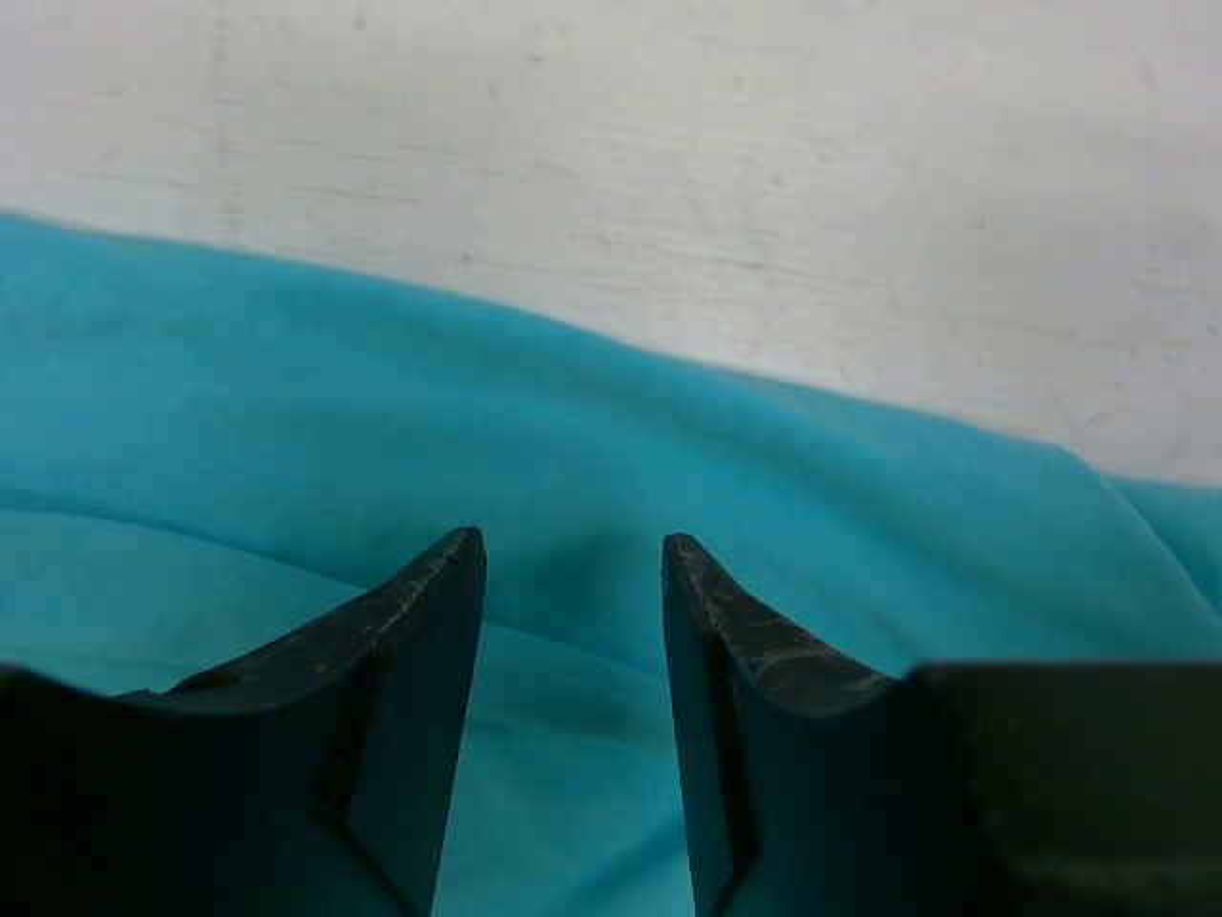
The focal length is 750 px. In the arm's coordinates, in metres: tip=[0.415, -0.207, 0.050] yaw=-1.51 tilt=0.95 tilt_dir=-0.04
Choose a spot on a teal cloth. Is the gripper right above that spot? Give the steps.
Teal cloth: pixel (239, 434)
Going straight down, the gripper lands at: (556, 543)
Offset right in the picture: about -0.074 m
Offset up in the picture: about 0.025 m
Picture right, in the arm's axes = (cos(yaw), sin(yaw)) = (cos(-1.51), sin(-1.51)) = (0.061, -0.998)
Picture up, in the arm's axes = (-sin(yaw), cos(yaw)) = (0.998, 0.061)
Move = offset right * picture right + offset up * picture up = -0.074 * (0.061, -0.998) + 0.025 * (0.998, 0.061) = (0.020, 0.075) m
Target = tip + move = (0.415, -0.207) + (0.020, 0.075) = (0.435, -0.132) m
Length of the move = sqrt(0.020^2 + 0.075^2) = 0.078 m
Lined up (within 0.02 m)? 0.078 >= 0.02, so no
